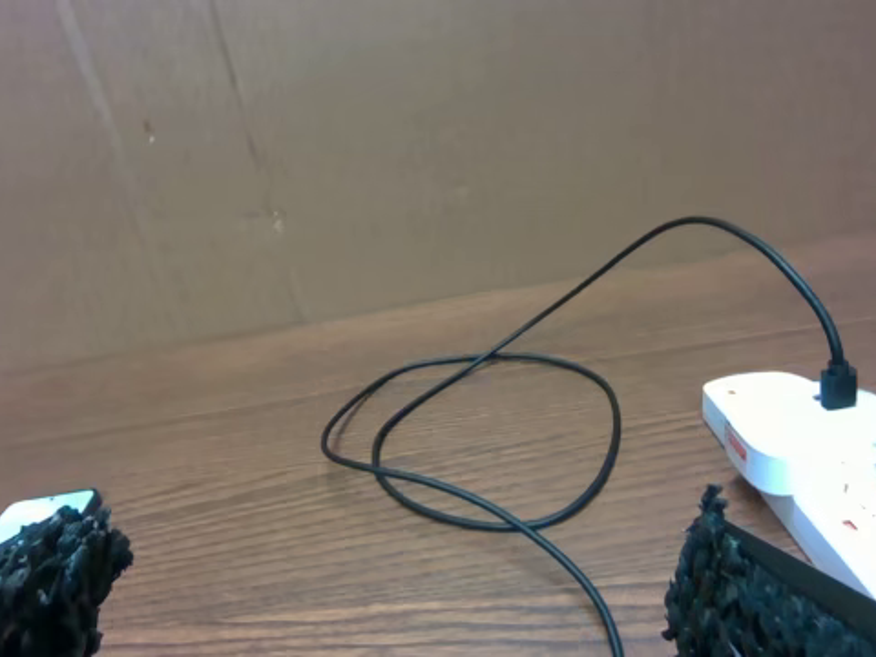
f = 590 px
The lateral correction needed for the strip at (842, 464) is to the right.
Counting only the direction the gripper points, the plug at (838, 385) is ahead of the jaw tips by 16.9 cm.
Aligning the TCP with the plug at (838, 385) requires a shift to the right.
